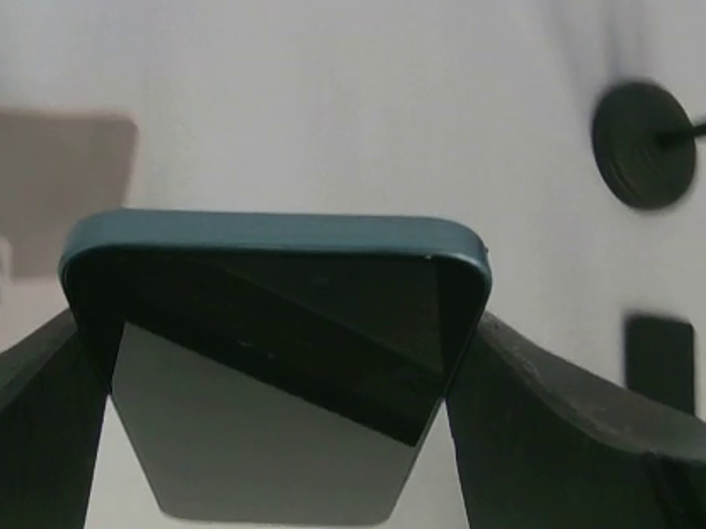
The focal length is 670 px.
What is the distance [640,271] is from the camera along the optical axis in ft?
1.824

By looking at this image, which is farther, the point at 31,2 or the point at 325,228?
the point at 31,2

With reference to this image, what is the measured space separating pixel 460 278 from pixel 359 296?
16mm

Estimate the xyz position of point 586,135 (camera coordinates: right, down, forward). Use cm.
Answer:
(18.3, -10.3, 54.0)

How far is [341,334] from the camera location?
12.1 cm

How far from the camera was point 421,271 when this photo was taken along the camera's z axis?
0.106 meters

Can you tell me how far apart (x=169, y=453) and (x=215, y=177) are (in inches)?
9.37

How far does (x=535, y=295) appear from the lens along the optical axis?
0.495m

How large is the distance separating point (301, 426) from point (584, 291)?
1.352 ft

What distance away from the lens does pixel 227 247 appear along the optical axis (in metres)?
0.100

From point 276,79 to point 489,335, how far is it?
32.0 cm

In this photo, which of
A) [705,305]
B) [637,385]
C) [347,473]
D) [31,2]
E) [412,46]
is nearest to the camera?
[347,473]

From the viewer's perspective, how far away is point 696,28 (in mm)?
632

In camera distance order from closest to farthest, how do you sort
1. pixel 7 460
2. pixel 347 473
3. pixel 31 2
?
pixel 7 460, pixel 347 473, pixel 31 2

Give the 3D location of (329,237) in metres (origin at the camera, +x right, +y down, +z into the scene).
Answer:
(-0.004, -0.004, 0.103)

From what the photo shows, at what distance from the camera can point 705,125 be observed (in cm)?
52.3

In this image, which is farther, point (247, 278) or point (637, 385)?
point (637, 385)

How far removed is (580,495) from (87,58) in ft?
1.127

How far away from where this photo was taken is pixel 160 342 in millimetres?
121

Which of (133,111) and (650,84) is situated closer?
(133,111)

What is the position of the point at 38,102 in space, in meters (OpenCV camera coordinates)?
(-0.166, -0.085, 0.330)

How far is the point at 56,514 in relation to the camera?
106 millimetres

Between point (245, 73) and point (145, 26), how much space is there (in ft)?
0.214
